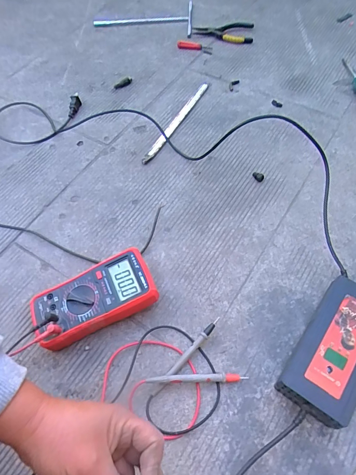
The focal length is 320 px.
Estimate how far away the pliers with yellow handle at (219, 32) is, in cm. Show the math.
Opposite edges: (192, 28), (252, 28)
Physical span ≈ 16.5 cm
Apparent span = 252 - 192 = 60 px
Depth = focal length * physical span / apparent span = 320 * 16.5 / 60 = 88.0 cm
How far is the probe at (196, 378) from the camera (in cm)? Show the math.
Opposite edges: (145, 379), (248, 378)
Physical span ≈ 14.2 cm
Apparent span = sqrt((248 - 145)^2 + (379 - 378)^2) = 103 px
Depth = focal length * physical span / apparent span = 320 * 14.2 / 103 = 44.1 cm
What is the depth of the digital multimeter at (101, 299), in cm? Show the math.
Opposite edges: (33, 325), (148, 268)
Physical span ≈ 19.6 cm
Apparent span = sqrt((148 - 33)^2 + (325 - 268)^2) = 128 px
Depth = focal length * physical span / apparent span = 320 * 19.6 / 128 = 49.0 cm
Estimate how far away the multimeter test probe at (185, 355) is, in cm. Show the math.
Opposite edges: (155, 379), (219, 318)
Physical span ≈ 12.6 cm
Apparent span = sqrt((219 - 155)^2 + (379 - 318)^2) = 88 px
Depth = focal length * physical span / apparent span = 320 * 12.6 / 88 = 45.8 cm
